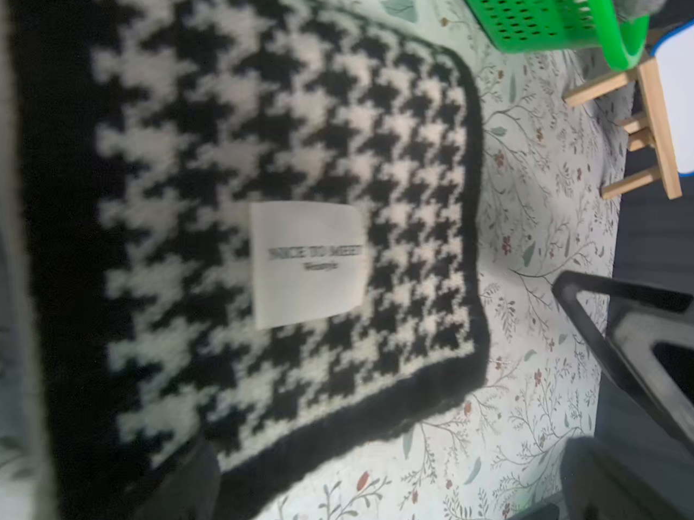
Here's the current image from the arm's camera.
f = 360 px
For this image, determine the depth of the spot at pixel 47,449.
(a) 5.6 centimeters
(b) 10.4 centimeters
b
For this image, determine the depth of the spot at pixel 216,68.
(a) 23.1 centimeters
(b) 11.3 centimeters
b
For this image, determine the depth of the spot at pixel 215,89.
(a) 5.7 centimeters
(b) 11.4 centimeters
b
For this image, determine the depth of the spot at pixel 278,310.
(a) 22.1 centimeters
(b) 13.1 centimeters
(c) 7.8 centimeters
b
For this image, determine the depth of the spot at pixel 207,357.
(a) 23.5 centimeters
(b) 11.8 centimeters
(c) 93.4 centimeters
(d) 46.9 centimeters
b
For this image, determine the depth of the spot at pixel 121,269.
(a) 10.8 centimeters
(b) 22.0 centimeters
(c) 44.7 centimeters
a
